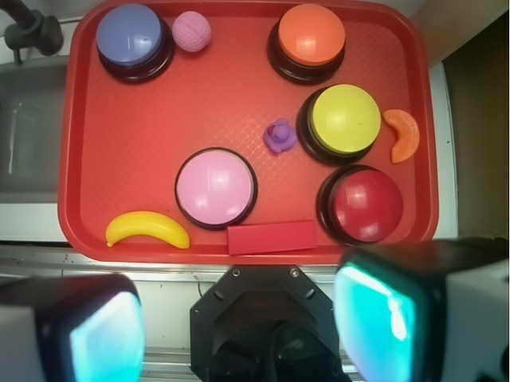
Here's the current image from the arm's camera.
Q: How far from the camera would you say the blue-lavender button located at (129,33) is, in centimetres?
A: 25.9 centimetres
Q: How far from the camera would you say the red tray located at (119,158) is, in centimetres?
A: 28.3 centimetres
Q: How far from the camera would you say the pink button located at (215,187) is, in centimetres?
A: 24.9 centimetres
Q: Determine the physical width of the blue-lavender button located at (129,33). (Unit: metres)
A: 0.082 metres
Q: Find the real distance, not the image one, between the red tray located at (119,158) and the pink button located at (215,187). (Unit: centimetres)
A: 11.8 centimetres
